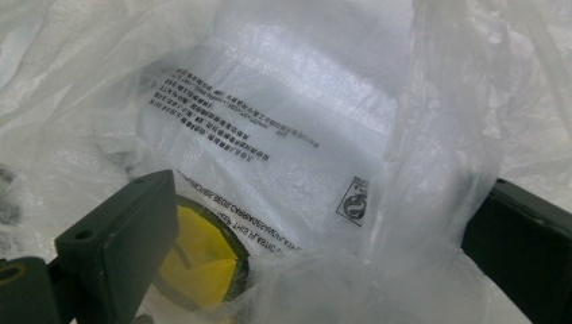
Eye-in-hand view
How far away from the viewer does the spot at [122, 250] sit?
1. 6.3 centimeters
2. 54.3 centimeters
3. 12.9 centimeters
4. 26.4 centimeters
1. 6.3 centimeters
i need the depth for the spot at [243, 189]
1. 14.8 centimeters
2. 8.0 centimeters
1. 14.8 centimeters
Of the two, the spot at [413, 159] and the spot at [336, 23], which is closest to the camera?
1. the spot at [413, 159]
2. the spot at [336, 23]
1. the spot at [413, 159]
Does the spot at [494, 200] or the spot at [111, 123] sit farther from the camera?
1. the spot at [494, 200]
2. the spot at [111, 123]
2. the spot at [111, 123]
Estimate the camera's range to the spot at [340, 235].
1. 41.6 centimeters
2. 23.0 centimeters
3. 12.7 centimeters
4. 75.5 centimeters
3. 12.7 centimeters
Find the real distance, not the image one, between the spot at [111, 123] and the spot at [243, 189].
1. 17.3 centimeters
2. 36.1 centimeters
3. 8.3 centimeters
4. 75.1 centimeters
3. 8.3 centimeters
